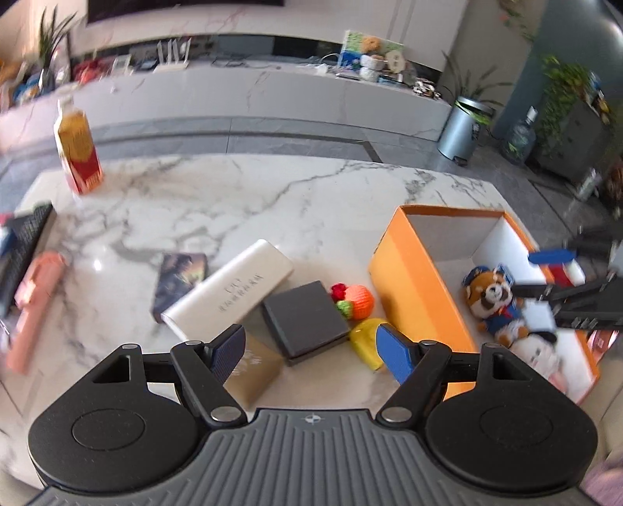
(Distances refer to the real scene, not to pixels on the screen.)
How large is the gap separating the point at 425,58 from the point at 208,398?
216.3 centimetres

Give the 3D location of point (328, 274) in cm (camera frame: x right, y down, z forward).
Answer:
(2.1, 1.9, 37.5)

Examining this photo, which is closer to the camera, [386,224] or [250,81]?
[386,224]

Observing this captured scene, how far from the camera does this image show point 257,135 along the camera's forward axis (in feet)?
4.495

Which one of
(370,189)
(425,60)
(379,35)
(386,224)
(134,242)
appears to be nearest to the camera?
(134,242)

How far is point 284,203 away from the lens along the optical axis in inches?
17.72

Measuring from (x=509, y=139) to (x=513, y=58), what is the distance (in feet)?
2.448

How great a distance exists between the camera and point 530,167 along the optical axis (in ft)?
6.915

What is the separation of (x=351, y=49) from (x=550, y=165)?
7.227 feet

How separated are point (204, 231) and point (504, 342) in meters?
0.436

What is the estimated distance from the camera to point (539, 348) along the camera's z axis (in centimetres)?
26.7

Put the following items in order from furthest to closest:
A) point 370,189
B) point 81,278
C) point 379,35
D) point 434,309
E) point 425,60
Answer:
point 425,60, point 379,35, point 370,189, point 81,278, point 434,309

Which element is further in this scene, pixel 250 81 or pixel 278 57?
pixel 278 57

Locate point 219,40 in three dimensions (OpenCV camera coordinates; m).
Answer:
(-0.546, -1.300, 1.294)

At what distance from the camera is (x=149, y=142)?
1210mm

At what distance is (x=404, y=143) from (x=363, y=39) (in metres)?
0.714

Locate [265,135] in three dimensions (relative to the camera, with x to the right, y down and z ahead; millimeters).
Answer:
(-237, -639, 1384)

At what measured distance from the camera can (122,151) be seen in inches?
44.81

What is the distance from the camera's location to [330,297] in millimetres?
314

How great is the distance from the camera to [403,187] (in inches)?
21.54

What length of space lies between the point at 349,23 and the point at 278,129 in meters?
0.830

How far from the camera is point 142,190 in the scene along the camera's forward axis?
1.363 ft

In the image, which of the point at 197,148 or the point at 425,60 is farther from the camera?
the point at 425,60
